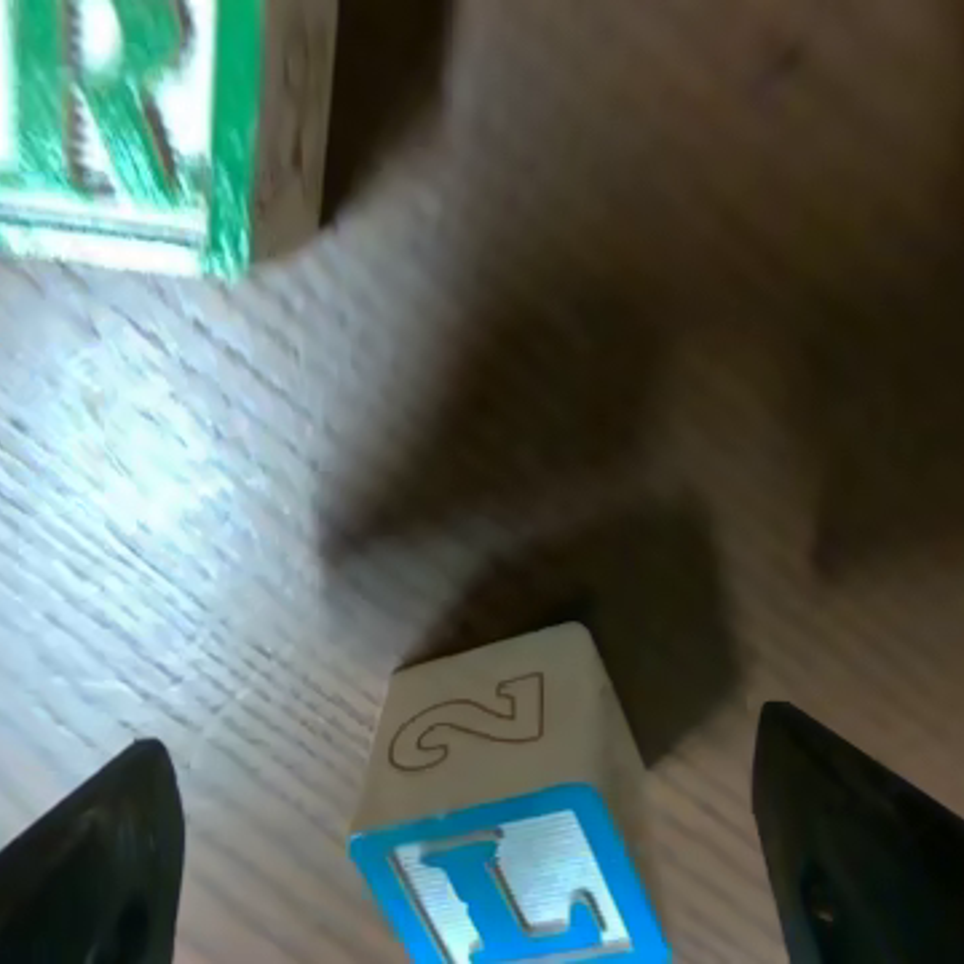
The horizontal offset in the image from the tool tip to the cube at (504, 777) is 0.7 centimeters to the right.
